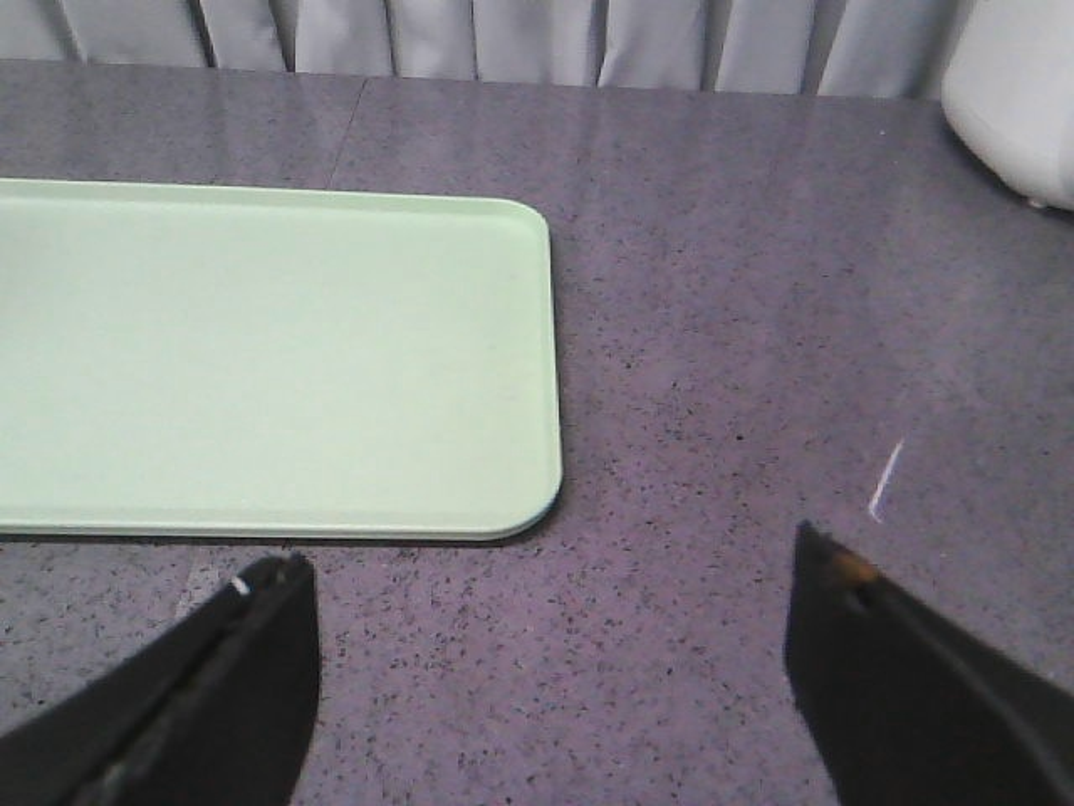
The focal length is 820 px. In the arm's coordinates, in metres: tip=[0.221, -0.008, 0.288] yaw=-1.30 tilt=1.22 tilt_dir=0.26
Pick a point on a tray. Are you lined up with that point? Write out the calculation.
Tray: at (237, 361)
Spot straight below the gripper: below the picture
Gap right in the picture: about -0.147 m
Gap up in the picture: about 0.252 m
Picture right, in the arm's axes = (cos(yaw), sin(yaw)) = (cos(-1.30), sin(-1.30)) = (0.267, -0.964)
Picture up, in the arm's axes = (-sin(yaw), cos(yaw)) = (0.964, 0.267)
Move = gap right * picture right + gap up * picture up = -0.147 * (0.267, -0.964) + 0.252 * (0.964, 0.267) = (0.204, 0.209) m
Target = tip + move = (0.221, -0.008) + (0.204, 0.209) = (0.425, 0.201) m
Length of the move = sqrt(0.204^2 + 0.209^2) = 0.292 m
Lined up (within 0.02 m)? 0.292 >= 0.02, so no
